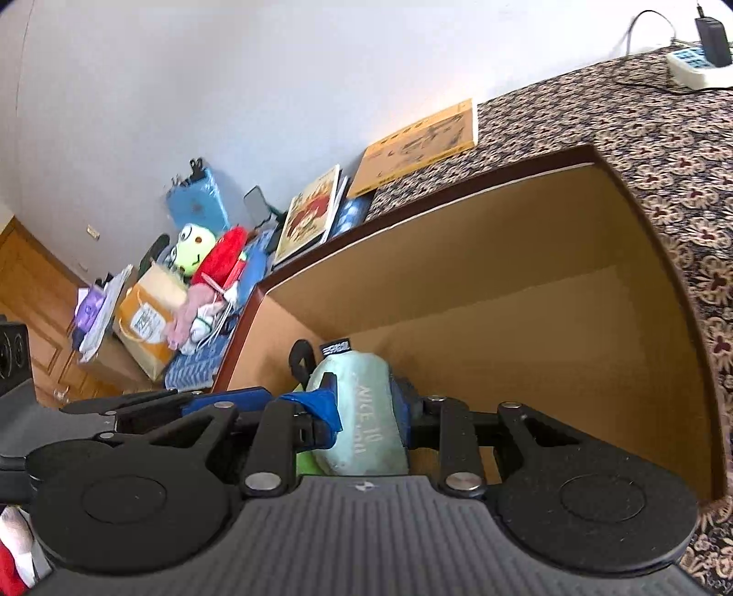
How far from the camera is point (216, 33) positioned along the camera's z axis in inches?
19.87

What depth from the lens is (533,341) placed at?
0.237m

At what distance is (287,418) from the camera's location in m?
0.079

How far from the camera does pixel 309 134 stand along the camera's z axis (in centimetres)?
69.3

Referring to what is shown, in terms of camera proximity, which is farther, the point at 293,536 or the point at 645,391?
the point at 645,391

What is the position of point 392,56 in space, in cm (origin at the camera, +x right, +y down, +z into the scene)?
(4.7, -44.6, 51.5)

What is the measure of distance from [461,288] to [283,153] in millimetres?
639

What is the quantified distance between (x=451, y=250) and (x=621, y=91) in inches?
15.88

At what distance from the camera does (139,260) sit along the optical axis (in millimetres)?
1324

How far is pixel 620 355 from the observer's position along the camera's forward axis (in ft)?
0.604

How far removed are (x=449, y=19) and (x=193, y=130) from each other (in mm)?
664

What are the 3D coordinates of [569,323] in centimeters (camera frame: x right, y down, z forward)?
(15.1, 1.9, 22.4)

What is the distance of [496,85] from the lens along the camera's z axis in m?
0.507

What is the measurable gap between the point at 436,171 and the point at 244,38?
49.6 cm

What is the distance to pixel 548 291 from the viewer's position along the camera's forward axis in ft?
0.825

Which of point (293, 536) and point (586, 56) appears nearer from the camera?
point (293, 536)

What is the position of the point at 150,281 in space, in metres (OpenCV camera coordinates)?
(-0.529, -0.042, 0.709)

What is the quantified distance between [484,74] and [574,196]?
462 mm

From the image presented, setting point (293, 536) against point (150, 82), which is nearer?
point (293, 536)

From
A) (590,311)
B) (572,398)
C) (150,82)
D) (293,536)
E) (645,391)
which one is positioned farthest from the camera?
(150,82)

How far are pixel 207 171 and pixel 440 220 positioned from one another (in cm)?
77.1

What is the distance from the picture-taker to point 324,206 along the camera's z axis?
60.0 centimetres

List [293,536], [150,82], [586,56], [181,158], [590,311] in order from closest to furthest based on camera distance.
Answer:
[293,536] → [590,311] → [586,56] → [150,82] → [181,158]
